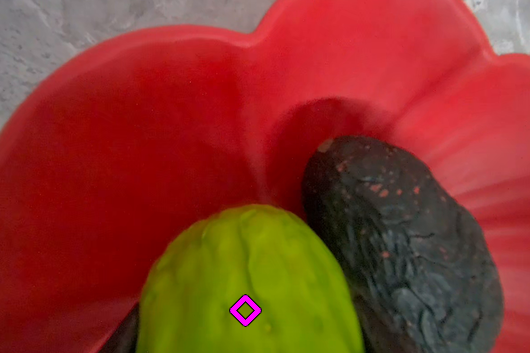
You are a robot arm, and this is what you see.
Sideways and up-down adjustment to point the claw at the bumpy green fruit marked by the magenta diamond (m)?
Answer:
right: 0.000 meters, up: 0.029 meters
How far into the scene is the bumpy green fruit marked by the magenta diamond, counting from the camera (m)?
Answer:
0.065 meters
